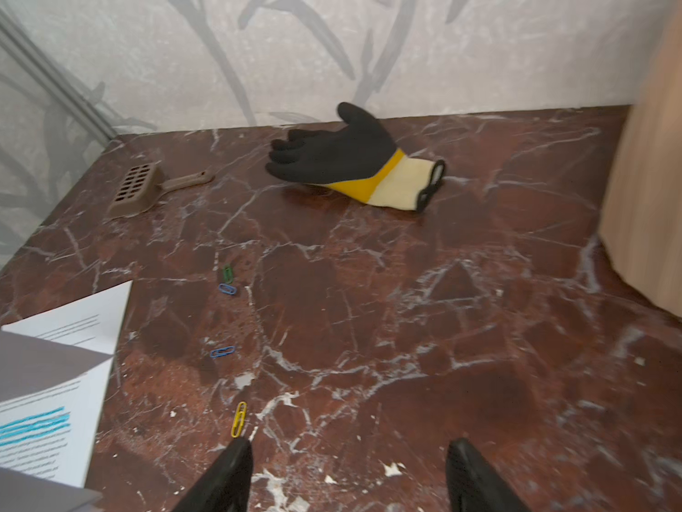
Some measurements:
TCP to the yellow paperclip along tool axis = 14.4 centimeters.
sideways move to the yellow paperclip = Left: 9.9 centimeters.
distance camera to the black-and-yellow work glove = 37.0 centimeters.
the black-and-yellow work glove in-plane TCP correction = Right: 0.3 centimeters, up: 3.8 centimeters.
